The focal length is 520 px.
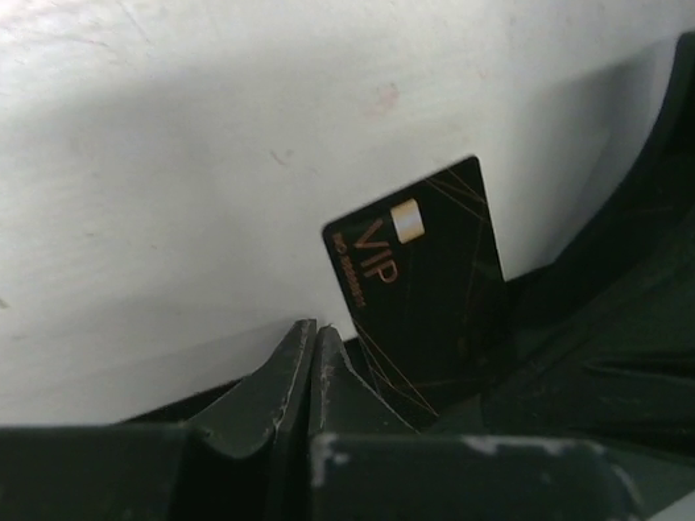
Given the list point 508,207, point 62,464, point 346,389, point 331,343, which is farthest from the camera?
point 508,207

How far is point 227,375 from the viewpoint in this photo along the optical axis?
0.144 m

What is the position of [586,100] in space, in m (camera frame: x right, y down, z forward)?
(0.076, -0.051, 0.167)

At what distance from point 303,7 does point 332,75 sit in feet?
0.056

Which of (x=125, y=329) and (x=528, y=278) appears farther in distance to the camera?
(x=528, y=278)

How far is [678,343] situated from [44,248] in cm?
15.2

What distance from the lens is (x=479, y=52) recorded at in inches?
5.75

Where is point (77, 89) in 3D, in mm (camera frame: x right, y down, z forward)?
(-58, -37, 109)

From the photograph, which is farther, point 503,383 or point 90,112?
point 503,383

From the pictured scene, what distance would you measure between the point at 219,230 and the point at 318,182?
1.13 inches

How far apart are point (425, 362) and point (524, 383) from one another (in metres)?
0.035

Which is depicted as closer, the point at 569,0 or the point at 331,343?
the point at 331,343

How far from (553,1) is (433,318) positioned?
0.099 meters

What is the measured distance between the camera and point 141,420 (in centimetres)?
13.8

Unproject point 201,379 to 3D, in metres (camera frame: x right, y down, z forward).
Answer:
(-0.040, 0.033, 0.141)

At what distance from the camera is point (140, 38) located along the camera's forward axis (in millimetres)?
112

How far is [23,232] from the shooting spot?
0.113 m

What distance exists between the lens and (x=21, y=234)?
113 millimetres

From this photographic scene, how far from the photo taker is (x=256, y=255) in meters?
0.137

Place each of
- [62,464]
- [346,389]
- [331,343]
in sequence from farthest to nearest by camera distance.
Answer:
[331,343] > [346,389] > [62,464]

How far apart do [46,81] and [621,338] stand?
146mm

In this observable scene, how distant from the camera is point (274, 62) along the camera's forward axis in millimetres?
125

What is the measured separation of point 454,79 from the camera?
14.6 cm
